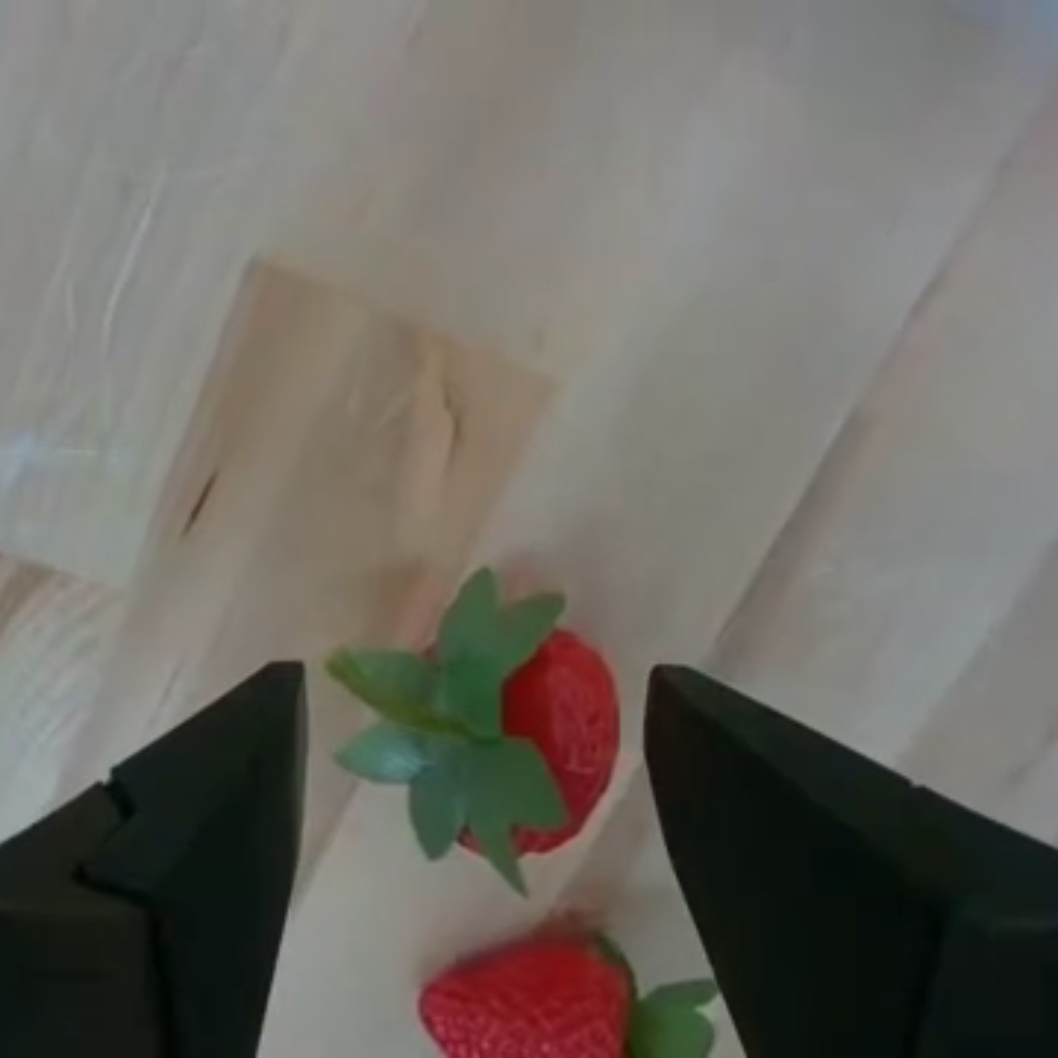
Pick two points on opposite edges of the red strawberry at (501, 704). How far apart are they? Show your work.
True span: about 3.0 cm
Endpoints: (409, 791), (574, 636)
Span in the image = sqrt((574 - 409)^2 + (791 - 636)^2) = 226 px
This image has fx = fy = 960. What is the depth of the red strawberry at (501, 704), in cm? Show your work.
Depth = focal length * true span / span in the image = 960 * 3.0 / 226 = 12.7 cm
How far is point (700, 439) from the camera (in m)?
0.134
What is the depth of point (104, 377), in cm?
11.8
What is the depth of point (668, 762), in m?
0.099
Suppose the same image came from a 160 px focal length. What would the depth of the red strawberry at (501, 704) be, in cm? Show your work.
Depth = focal length * true span / span in the image = 160 * 3.0 / 226 = 2.1 cm
